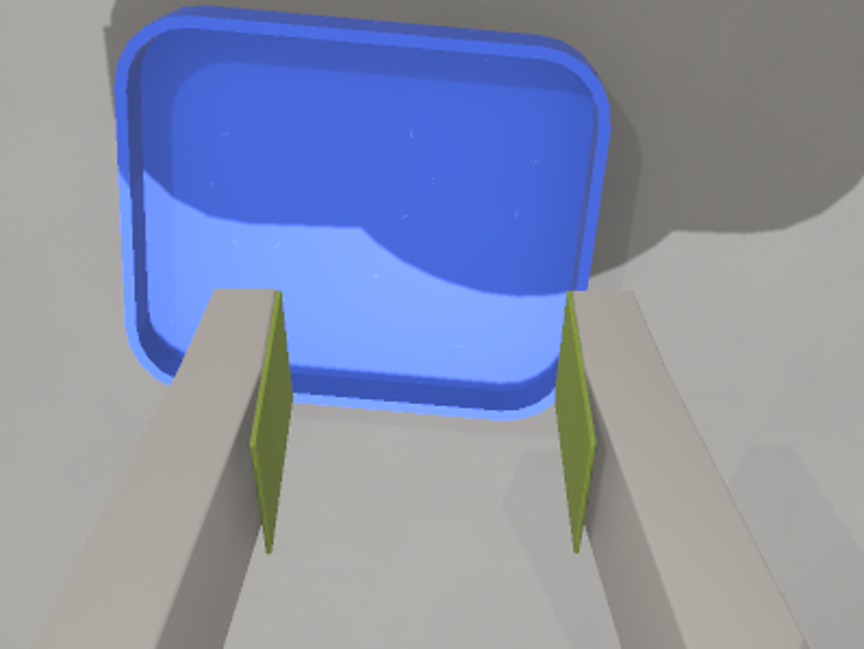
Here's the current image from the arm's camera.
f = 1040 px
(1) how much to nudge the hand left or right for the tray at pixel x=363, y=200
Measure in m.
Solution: left 0.013 metres
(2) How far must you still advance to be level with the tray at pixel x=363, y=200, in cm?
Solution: 6.0 centimetres
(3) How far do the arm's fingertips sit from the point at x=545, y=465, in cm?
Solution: 9.4 centimetres
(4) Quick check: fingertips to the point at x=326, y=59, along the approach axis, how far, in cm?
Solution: 6.8 centimetres
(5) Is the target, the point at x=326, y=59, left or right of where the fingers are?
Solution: left
